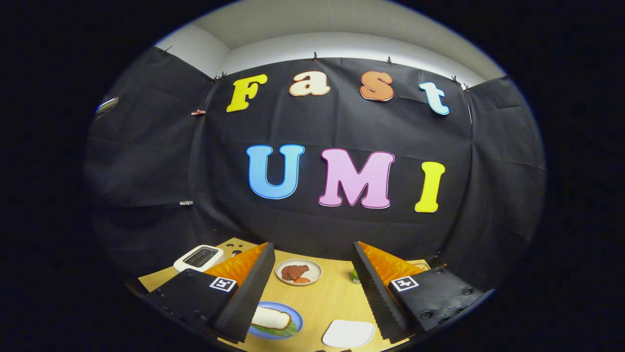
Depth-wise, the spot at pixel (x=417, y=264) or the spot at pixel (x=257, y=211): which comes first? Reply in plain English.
The spot at pixel (x=417, y=264) is closer to the camera.
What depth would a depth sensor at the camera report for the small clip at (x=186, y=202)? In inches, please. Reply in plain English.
It's roughly 33.5in from the lens.
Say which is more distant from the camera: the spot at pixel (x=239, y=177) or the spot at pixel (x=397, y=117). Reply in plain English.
The spot at pixel (x=239, y=177), it's more distant.
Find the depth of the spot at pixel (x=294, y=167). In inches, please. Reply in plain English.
About 31.8in.
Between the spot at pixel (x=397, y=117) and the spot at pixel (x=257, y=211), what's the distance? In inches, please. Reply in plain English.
The distance is about 38.8in.
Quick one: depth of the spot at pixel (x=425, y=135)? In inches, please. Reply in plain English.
Its depth is about 26.6in.
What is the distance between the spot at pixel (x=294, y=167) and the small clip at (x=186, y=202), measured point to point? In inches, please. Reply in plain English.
The distance is about 33.3in.
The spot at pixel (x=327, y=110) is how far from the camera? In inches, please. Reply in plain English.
It's roughly 30.5in from the lens.
